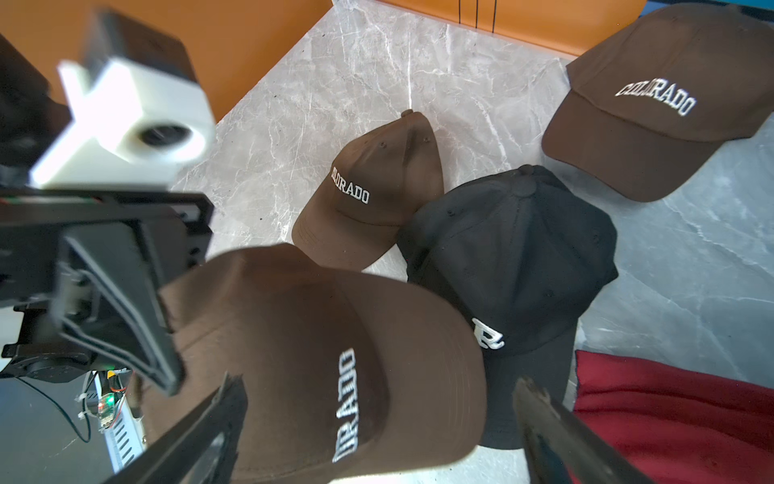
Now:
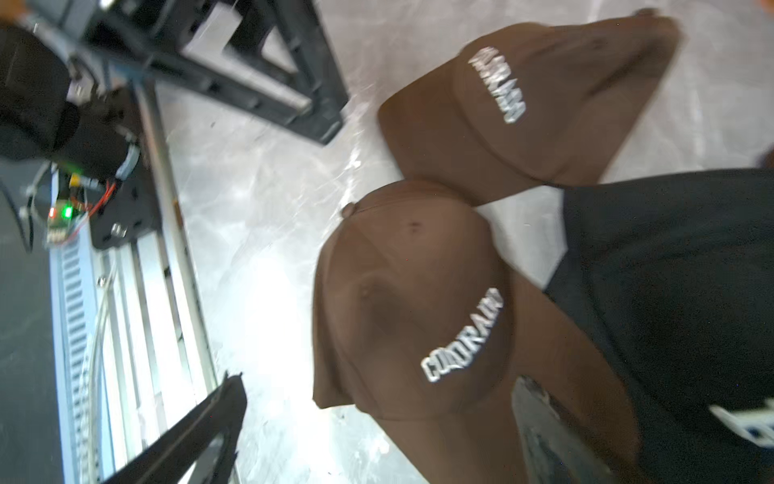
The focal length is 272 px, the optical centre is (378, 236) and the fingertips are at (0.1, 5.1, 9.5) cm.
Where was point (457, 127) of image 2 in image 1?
[339, 219]
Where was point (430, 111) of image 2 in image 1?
[321, 217]
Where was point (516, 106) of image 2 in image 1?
[363, 193]
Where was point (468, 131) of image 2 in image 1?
[347, 218]
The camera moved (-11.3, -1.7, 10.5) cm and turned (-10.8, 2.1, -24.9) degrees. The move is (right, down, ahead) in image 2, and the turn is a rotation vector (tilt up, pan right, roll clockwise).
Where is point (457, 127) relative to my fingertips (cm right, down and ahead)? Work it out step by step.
Match in image 1: (339, 219)
Lens distortion: small
Without the rotation = (339, 219) rotated by (10.8, -2.1, 24.9) degrees = (350, 150)
Parallax in x = 350 - 457 = -107 px
Pixels from centre = 350 - 378 = -28 px
Depth = (focal length * move right - pixels from centre * move ahead) / parallax = (272 * (-11.3) - (-28) * 10.5) / (-107) = (-3073.6 - (-294)) / (-107) = -2779.6 / (-107) = 26.0 cm
Right of the camera ~ 7.5 cm
Down from the camera ~ -9.8 cm
Offset = (right, down, depth) - fingertips = (7.5, -9.8, 26.0) - (0.1, 5.1, 9.5) = (7.4, -14.9, 16.5) cm
Between the fingers? no
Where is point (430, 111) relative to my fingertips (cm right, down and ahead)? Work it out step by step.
Match in image 1: (321, 217)
Lens distortion: small
Without the rotation = (321, 217) rotated by (10.8, -2.1, 24.9) degrees = (334, 140)
Parallax in x = 334 - 430 = -96 px
Pixels from centre = 334 - 378 = -44 px
Depth = (focal length * move right - pixels from centre * move ahead) / parallax = (272 * (-11.3) - (-44) * 10.5) / (-96) = (-3073.6 - (-462)) / (-96) = -2611.6 / (-96) = 27.2 cm
Right of the camera ~ 5.2 cm
Down from the camera ~ -11.6 cm
Offset = (right, down, depth) - fingertips = (5.2, -11.6, 27.2) - (0.1, 5.1, 9.5) = (5.1, -16.7, 17.7) cm
Between the fingers? no
